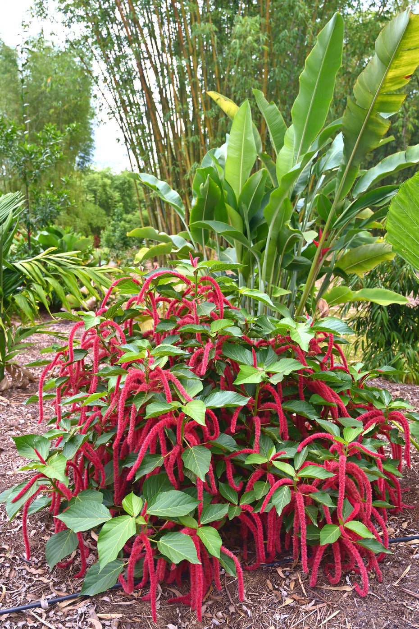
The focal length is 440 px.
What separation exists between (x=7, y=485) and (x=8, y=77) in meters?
10.0

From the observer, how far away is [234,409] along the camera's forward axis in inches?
36.4

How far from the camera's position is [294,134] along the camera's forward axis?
4.50 feet

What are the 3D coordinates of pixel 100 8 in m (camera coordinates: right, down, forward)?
(-1.03, -2.88, 4.16)

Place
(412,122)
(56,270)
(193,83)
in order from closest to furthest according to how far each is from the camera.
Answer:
1. (56,270)
2. (193,83)
3. (412,122)

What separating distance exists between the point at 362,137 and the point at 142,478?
1.17m

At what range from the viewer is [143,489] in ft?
2.64

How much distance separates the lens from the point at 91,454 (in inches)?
35.7

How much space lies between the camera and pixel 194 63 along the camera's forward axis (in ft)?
12.9

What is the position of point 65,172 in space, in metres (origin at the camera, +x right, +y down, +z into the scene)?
(-3.22, -3.17, 9.81)

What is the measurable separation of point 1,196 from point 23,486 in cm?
194

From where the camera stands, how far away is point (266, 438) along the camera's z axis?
0.91m

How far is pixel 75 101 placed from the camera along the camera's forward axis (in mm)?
8391

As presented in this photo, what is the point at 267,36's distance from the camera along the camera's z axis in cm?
392

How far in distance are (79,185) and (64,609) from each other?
11.2 metres

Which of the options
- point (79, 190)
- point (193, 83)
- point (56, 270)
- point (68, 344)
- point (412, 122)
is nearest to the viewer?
point (68, 344)

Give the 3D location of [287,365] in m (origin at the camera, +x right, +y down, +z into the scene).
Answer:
(0.15, 0.10, 0.85)

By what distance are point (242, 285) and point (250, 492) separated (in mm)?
843

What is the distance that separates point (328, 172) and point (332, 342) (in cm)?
100

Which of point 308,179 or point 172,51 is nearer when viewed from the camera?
point 308,179

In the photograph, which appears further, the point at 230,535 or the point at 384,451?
the point at 384,451

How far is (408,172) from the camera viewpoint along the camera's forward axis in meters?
7.08

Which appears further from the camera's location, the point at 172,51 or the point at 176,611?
the point at 172,51
